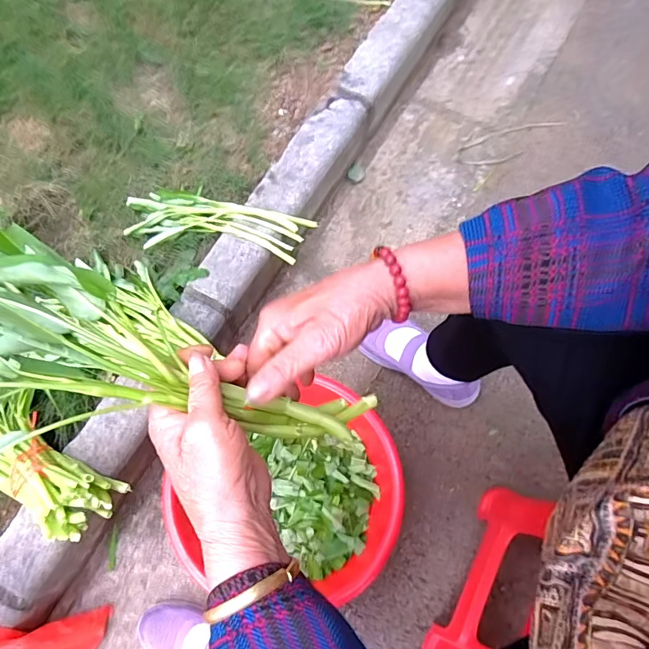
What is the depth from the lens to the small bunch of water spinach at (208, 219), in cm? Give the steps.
Opposite edges: (126, 206), (317, 226)
Real span across the line of sight ≈ 34.8 cm
Span in pixels = √((317 - 126)² + (226 - 206)²) = 192 px
Focal length ≈ 440 px
Depth = focal length × real span / span in pixels = 440 × 34.8 / 192 = 79.7 cm
